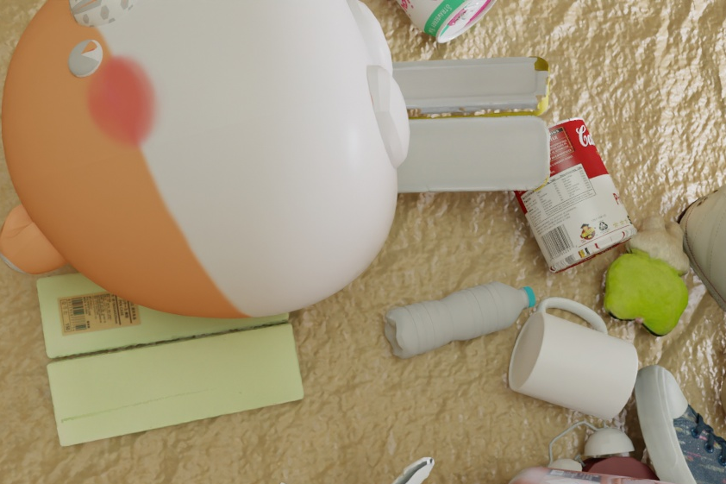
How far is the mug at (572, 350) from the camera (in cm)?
71.4
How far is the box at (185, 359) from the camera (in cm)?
63.1
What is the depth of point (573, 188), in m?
0.682
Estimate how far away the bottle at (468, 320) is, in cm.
69.6
